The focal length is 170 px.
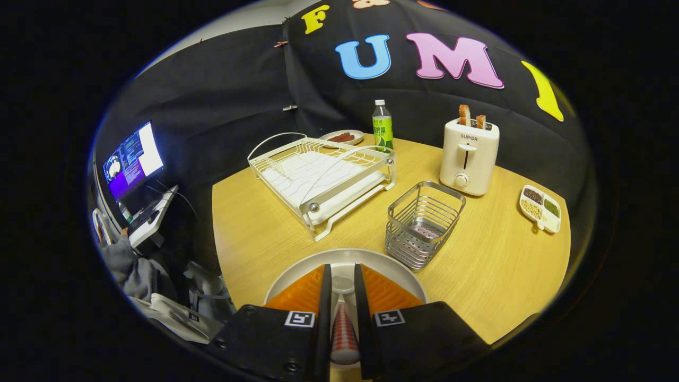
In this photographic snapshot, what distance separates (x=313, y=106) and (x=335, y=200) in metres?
0.93

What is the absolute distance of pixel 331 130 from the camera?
103.2 centimetres

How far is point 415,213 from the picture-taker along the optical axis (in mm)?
276

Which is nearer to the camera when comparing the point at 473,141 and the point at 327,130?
the point at 473,141

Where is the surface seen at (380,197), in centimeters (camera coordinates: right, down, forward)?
(7.9, -0.3, 38.8)

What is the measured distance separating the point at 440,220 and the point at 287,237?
0.956 ft

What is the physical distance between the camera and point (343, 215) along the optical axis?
0.34 m

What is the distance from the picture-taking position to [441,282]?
181mm

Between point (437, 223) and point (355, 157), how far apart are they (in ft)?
1.20

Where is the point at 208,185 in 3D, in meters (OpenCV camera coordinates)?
(-0.852, -0.092, 0.832)

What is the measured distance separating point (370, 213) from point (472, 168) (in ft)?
0.79

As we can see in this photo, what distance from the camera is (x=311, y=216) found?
1.135 feet

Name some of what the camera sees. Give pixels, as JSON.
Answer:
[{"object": "spoon", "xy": [344, 318]}]

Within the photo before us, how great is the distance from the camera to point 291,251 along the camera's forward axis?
0.29 metres

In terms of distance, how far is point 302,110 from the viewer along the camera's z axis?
3.318ft

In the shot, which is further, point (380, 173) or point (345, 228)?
point (380, 173)

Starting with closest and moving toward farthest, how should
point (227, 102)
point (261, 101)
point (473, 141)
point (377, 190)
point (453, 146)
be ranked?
point (473, 141) → point (453, 146) → point (377, 190) → point (227, 102) → point (261, 101)

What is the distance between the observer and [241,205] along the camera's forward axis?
0.45 m
